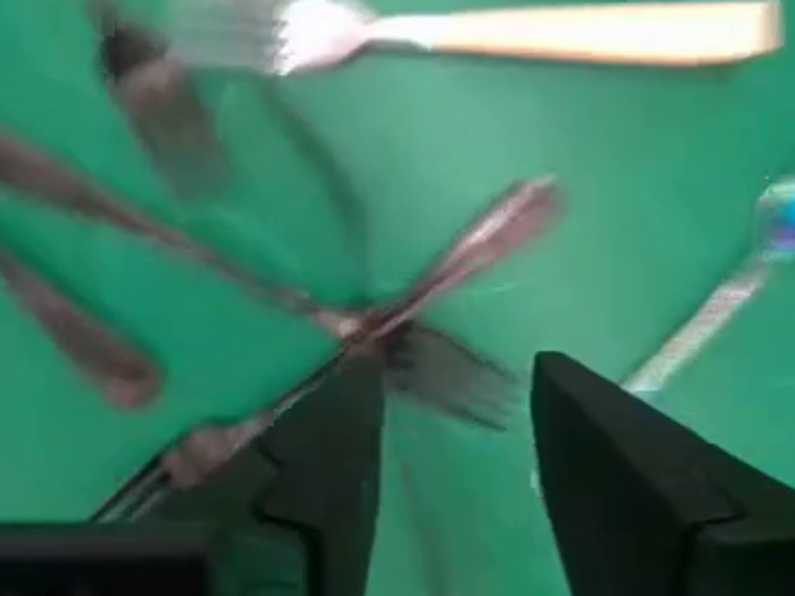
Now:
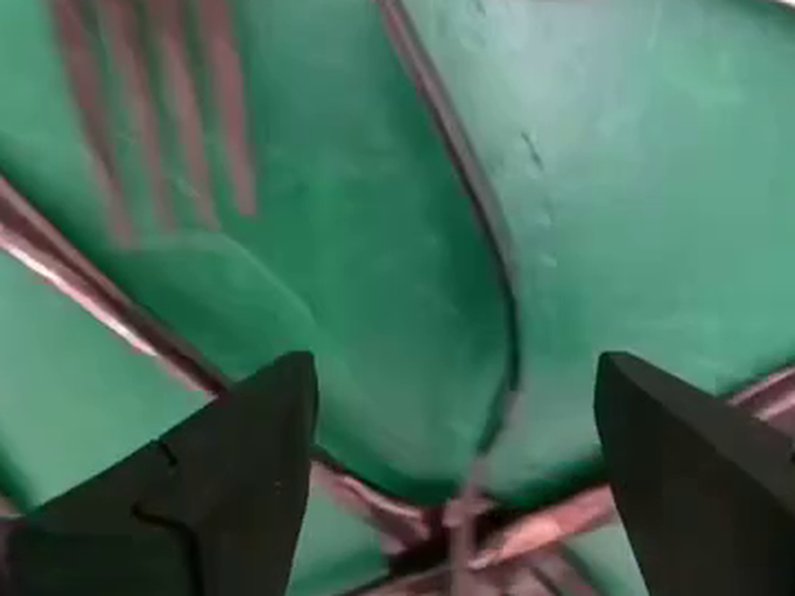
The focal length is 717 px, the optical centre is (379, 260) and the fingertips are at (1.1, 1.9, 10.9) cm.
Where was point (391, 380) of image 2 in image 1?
[314, 257]
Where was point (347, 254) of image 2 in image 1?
[279, 204]
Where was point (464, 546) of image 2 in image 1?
[371, 331]
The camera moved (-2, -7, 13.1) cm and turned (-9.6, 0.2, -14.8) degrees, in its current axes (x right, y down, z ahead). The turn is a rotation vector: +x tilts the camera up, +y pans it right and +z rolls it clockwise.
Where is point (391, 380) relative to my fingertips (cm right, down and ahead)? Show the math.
In image 1: (314, 257)
Lens distortion: small
Without the rotation = (314, 257) rotated by (9.6, -0.2, 14.8) degrees = (329, 120)
Shift in y = 120 - 380 = -260 px
Pixels from centre = 120 - 260 = -140 px
Depth = (focal length * move down - pixels from centre * move ahead) / shift = (717 * (-7) - (-140) * 13.1) / (-260) = (-5019 - (-1834)) / (-260) = -3185 / (-260) = 12.2 cm
Right of the camera = (x - centre x) * depth / focal length = (391 - 379) * 12.2 / 717 = 0.2 cm
Down from the camera = (y - centre y) * depth / focal length = (380 - 260) * 12.2 / 717 = 2.0 cm
Offset = (right, down, depth) - fingertips = (0.2, 2.0, 12.2) - (1.1, 1.9, 10.9) = (-0.9, 0.1, 1.3) cm
If I closed now, would that point be between the fingertips? maybe
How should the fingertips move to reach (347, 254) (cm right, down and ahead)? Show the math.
In image 1: (279, 204)
Lens distortion: small
Without the rotation = (279, 204) rotated by (9.6, -0.2, 14.8) degrees = (307, 57)
Shift in y = 57 - 254 = -197 px
Pixels from centre = 57 - 260 = -203 px
Depth = (focal length * move down - pixels from centre * move ahead) / shift = (717 * (-7) - (-203) * 13.1) / (-197) = (-5019 - (-2659.3)) / (-197) = -2359.7 / (-197) = 12.0 cm
Right of the camera = (x - centre x) * depth / focal length = (347 - 379) * 12.0 / 717 = -0.5 cm
Down from the camera = (y - centre y) * depth / focal length = (254 - 260) * 12.0 / 717 = -0.1 cm
Offset = (right, down, depth) - fingertips = (-0.5, -0.1, 12.0) - (1.1, 1.9, 10.9) = (-1.6, -2.0, 1.1) cm
If I closed now, would that point be between the fingertips? no
